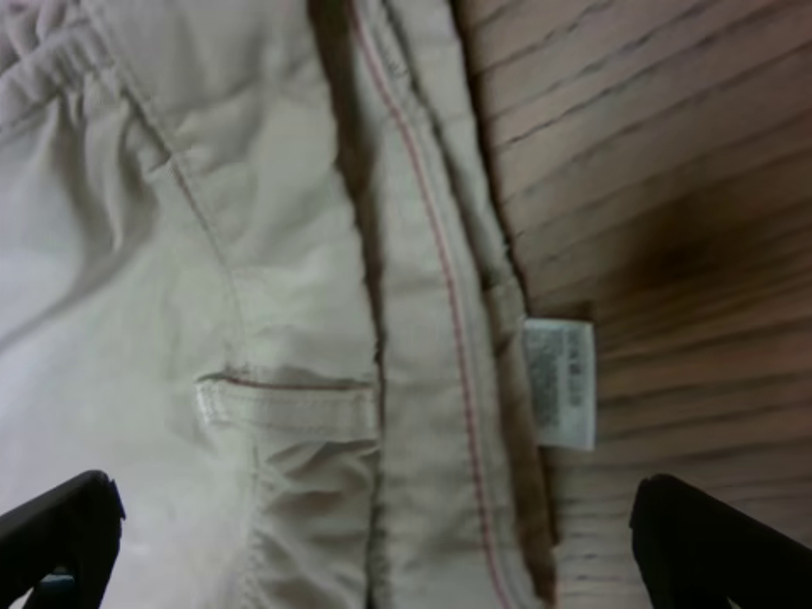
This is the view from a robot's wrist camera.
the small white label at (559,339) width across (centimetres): 1.6
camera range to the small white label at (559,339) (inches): 5.6
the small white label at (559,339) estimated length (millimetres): 35
